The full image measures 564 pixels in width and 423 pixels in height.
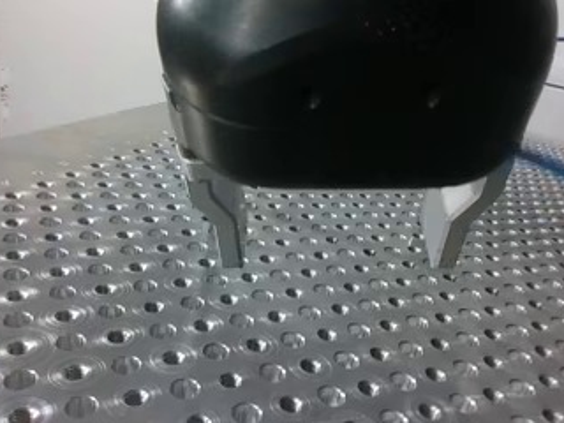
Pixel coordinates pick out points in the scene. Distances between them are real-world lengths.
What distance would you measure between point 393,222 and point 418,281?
6.6cm

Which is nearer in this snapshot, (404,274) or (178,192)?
(404,274)

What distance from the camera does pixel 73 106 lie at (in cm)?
146.8

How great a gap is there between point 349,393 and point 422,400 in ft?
0.08

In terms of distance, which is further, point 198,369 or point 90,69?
point 90,69

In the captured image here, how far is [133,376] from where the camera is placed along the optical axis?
15.9 centimetres

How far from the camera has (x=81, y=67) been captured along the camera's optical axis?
4.641 feet

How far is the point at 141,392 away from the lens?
0.505 ft

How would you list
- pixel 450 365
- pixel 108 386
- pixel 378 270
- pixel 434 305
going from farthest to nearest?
1. pixel 378 270
2. pixel 434 305
3. pixel 450 365
4. pixel 108 386

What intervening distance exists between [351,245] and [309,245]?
0.077 ft

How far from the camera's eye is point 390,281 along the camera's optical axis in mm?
241

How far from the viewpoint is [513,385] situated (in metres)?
0.19

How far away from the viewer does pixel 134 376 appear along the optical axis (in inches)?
6.25

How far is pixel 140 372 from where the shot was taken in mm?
161

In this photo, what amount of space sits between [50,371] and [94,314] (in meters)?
0.03

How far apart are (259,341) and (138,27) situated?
4.193ft

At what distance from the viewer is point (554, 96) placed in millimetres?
1047

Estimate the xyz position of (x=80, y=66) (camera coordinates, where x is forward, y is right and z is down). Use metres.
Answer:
(1.415, -0.519, -0.374)

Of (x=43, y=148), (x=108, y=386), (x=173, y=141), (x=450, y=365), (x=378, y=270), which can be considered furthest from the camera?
(x=173, y=141)

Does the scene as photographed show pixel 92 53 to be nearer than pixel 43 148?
No

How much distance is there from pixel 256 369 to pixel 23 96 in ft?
5.12

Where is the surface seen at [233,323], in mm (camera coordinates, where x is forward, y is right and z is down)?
(193, -18, 41)

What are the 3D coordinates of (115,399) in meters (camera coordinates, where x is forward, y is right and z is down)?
(0.149, -0.046, 0.052)
